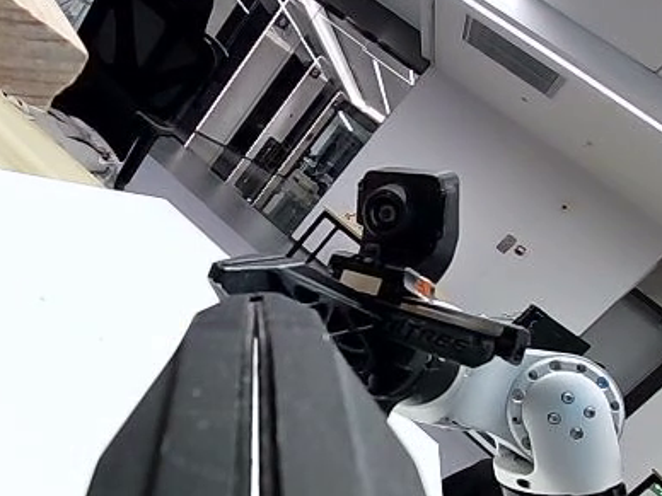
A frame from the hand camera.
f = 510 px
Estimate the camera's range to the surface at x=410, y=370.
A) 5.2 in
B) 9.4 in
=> B) 9.4 in
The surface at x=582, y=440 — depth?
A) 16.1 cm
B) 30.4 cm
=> B) 30.4 cm
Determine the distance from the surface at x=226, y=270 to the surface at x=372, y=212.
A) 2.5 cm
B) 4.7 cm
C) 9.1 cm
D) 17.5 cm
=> C) 9.1 cm
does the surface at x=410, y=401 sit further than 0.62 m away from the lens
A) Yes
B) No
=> B) No
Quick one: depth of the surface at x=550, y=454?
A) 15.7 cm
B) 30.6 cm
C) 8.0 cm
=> B) 30.6 cm
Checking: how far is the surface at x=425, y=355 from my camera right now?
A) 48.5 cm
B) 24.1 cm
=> B) 24.1 cm
